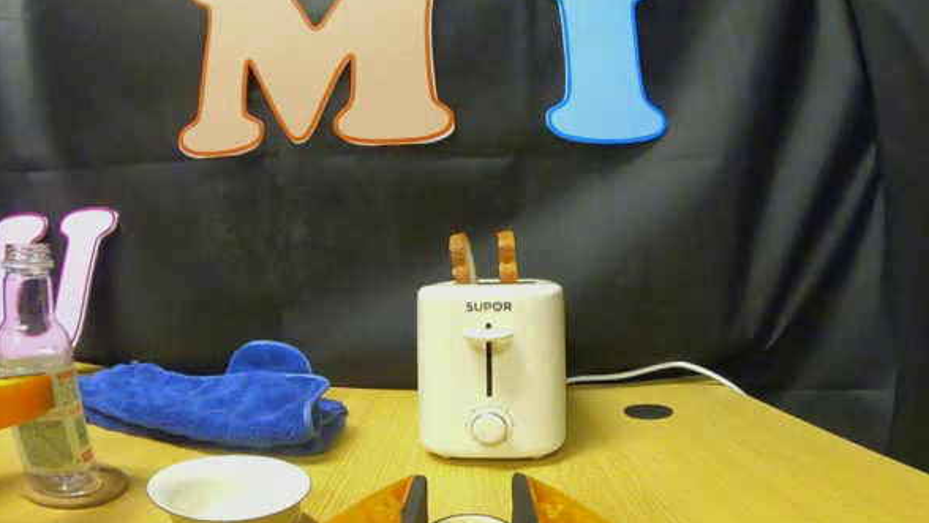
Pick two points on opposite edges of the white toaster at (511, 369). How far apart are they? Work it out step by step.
Real span ≈ 12.4 cm
Opposite edges: (417, 369), (564, 369)
Span in pixels = 564 - 417 = 147 px
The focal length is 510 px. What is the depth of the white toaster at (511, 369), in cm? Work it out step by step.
Distance = focal length × real span / span in pixels = 510 × 12.4 / 147 = 43.0 cm
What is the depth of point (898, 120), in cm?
55.0
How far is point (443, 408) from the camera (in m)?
0.414
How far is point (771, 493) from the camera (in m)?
0.293
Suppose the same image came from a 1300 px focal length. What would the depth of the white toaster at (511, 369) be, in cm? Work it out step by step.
Distance = focal length × real span / span in pixels = 1300 × 12.4 / 147 = 109.7 cm
